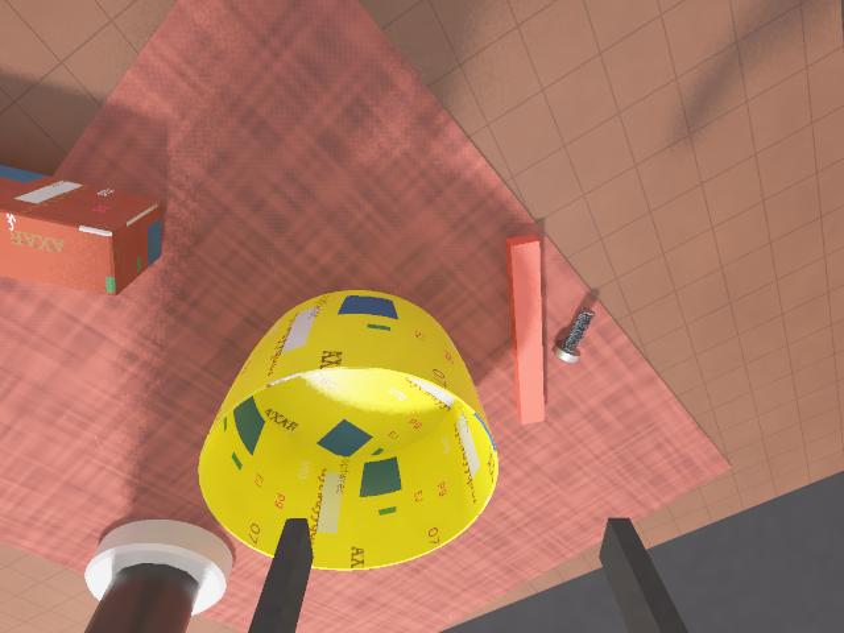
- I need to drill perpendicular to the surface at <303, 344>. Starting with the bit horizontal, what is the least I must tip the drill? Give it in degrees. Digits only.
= 1
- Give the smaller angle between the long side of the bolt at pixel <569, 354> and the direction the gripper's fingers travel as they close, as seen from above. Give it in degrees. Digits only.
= 72
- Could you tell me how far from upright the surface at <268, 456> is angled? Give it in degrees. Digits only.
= 6
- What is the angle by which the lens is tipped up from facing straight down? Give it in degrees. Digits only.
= 30
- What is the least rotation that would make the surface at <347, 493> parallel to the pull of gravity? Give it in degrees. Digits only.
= 5
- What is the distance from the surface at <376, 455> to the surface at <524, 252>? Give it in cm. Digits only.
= 15.7
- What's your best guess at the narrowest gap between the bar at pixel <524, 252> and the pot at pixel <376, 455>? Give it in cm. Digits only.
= 3.1
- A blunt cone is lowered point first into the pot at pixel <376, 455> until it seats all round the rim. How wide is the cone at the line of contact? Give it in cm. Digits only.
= 12.4
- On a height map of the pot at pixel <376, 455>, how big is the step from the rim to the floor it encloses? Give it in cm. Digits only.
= 6.8
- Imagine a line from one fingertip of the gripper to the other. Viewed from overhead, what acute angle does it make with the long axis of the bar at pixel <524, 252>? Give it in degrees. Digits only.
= 81
